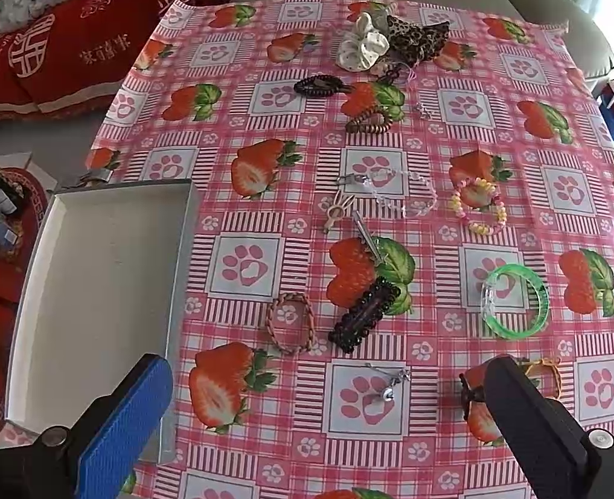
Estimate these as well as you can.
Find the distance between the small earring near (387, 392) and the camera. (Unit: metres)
It's about 0.302 metres away.
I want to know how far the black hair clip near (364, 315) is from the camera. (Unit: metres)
Close to 0.332 metres.
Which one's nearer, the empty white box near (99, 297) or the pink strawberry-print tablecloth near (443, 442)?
The pink strawberry-print tablecloth, I think.
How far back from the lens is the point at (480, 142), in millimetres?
Close to 414 millimetres.
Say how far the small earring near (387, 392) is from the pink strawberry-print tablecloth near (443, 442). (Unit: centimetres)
Straight line: 7.1 centimetres.
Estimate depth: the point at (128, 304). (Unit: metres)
0.359 metres, roughly.
